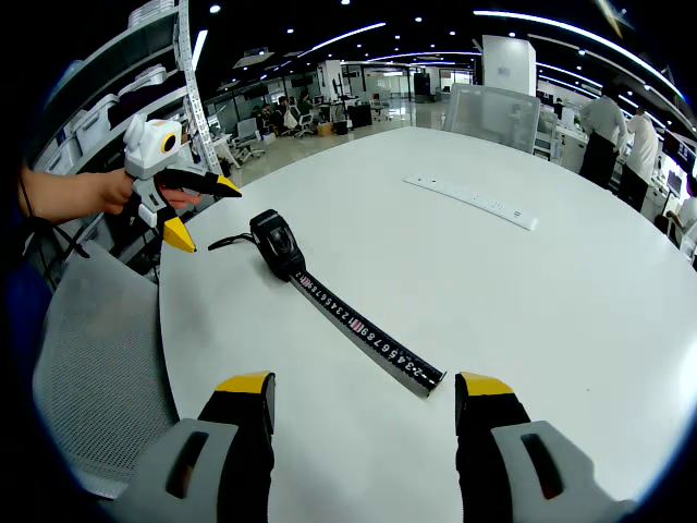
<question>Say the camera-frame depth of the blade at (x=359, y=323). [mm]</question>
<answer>About 235 mm.</answer>
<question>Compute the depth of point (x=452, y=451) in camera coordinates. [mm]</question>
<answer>I'd estimate 138 mm.</answer>
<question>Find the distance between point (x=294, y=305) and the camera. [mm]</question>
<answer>Its depth is about 279 mm.</answer>
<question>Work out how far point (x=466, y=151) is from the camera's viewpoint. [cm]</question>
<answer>About 62.7 cm.</answer>
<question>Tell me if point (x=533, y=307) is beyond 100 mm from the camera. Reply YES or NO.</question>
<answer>YES.</answer>
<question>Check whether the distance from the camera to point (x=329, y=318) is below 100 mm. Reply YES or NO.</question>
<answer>NO.</answer>
